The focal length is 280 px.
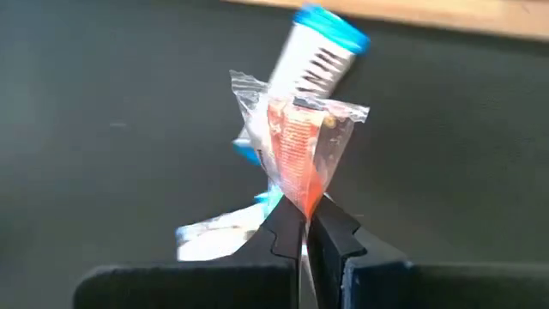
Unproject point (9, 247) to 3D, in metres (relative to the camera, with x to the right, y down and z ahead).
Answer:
(-0.302, 0.103, 0.306)

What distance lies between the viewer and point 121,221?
0.23m

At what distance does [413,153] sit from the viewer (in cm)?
13.9

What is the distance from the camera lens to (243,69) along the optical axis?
165 millimetres

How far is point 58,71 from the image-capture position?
22.5 cm

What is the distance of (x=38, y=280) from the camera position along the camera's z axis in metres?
0.30

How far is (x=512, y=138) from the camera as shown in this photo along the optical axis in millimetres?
122

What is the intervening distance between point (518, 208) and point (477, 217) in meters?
0.02

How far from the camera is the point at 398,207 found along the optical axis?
14.6 cm

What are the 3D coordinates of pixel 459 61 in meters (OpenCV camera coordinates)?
(0.081, -0.042, 0.124)

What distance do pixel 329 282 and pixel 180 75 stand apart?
0.16 metres

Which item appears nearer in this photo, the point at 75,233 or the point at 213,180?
the point at 213,180

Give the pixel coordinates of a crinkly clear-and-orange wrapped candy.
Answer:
(300,142)

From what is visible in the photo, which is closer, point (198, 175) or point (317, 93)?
point (317, 93)

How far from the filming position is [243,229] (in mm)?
172

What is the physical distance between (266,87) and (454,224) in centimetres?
12.1

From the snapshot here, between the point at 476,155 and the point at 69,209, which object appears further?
the point at 69,209

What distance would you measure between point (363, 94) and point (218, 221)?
0.385 feet
